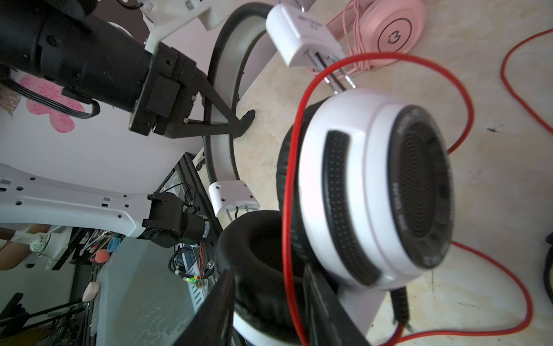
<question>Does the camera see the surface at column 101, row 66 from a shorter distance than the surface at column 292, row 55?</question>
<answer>No.</answer>
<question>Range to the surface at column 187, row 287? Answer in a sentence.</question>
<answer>I'd say 0.435 m.</answer>
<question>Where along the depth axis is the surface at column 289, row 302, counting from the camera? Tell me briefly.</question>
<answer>About 0.085 m from the camera.</answer>
